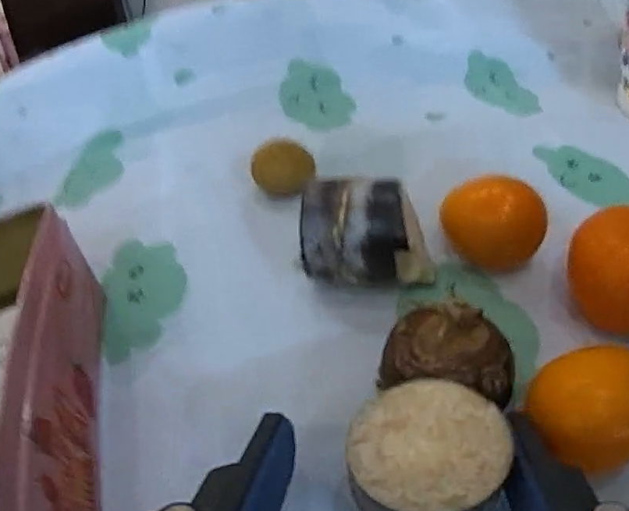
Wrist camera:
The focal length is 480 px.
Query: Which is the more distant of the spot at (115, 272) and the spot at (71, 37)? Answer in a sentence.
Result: The spot at (71, 37) lies farther out.
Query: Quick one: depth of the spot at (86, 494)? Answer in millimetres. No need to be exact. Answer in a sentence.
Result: That's 115 millimetres.
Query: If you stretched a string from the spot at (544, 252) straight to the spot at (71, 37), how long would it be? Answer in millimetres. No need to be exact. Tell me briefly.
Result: approx 1918 millimetres
